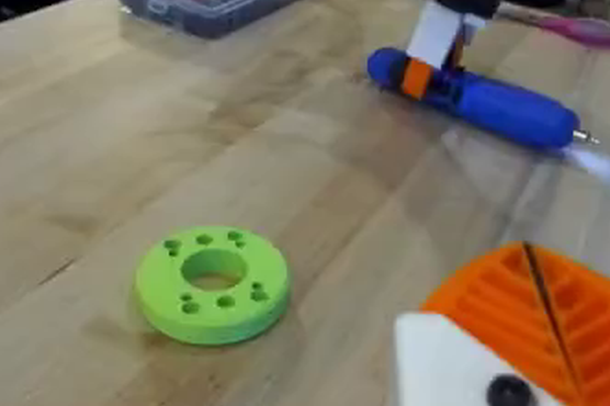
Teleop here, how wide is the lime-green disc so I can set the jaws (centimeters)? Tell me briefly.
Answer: Around 8.6 centimeters, I'd say.
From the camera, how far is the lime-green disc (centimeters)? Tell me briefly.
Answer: It's roughly 41.4 centimeters from the lens.
